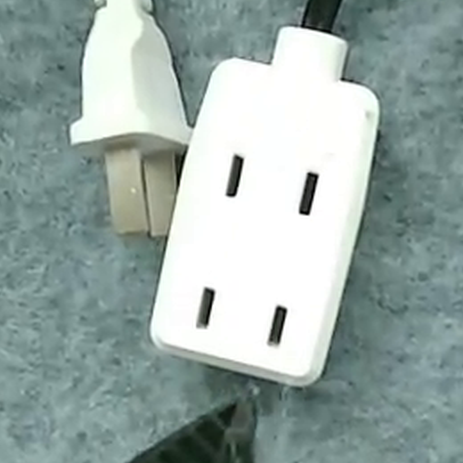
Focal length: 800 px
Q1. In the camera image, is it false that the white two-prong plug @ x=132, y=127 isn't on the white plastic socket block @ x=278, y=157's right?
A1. no

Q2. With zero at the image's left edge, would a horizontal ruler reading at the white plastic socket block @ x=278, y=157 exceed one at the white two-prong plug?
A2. yes

